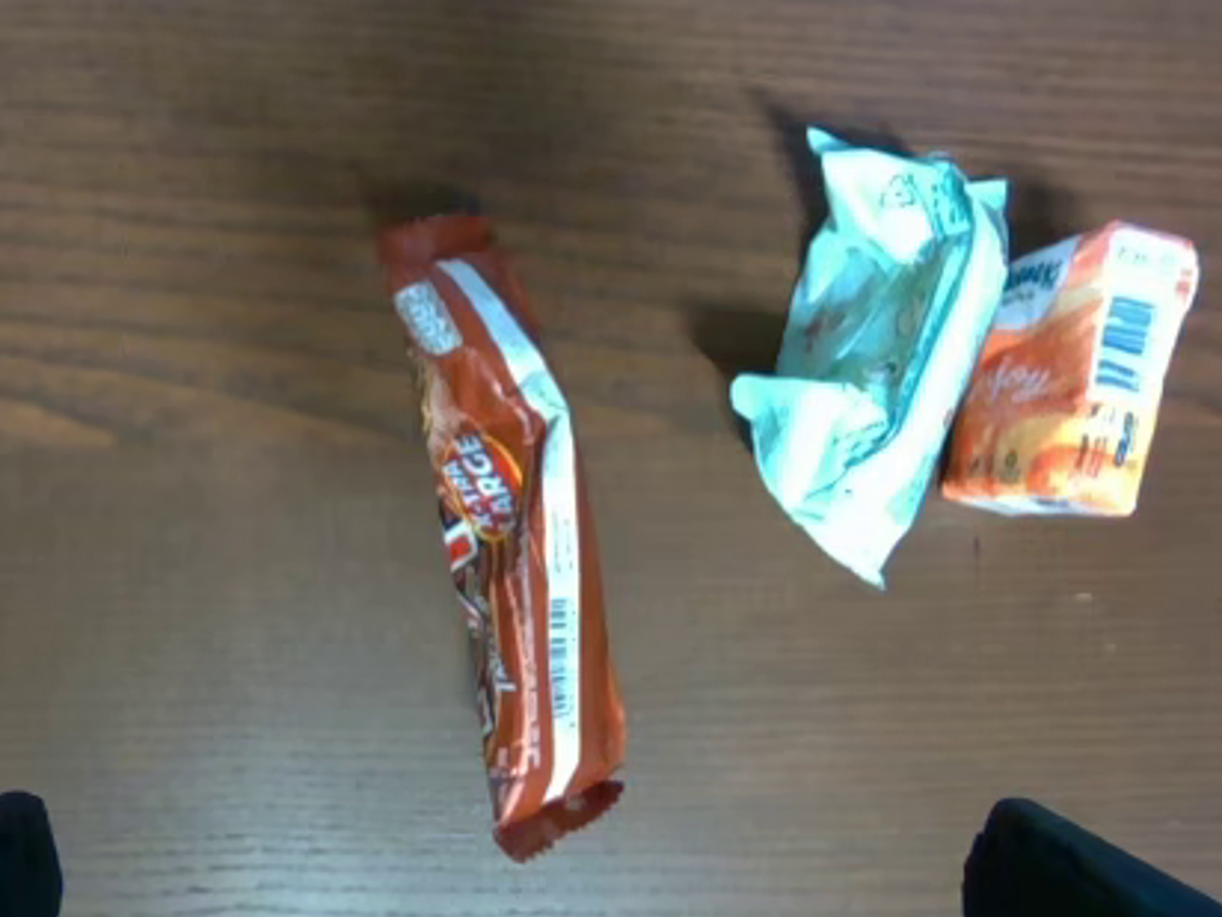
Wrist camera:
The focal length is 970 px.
* **the teal packet @ (x=903, y=271) depth from viewpoint:** 25.6 cm
* **the brown snack bar @ (x=502, y=443) depth (from camera):** 25.6 cm
* **spatial distance the brown snack bar @ (x=502, y=443) to the teal packet @ (x=903, y=271):** 11.6 cm
* **the brown snack bar @ (x=502, y=443) tip-to-tip length:** 16.7 cm
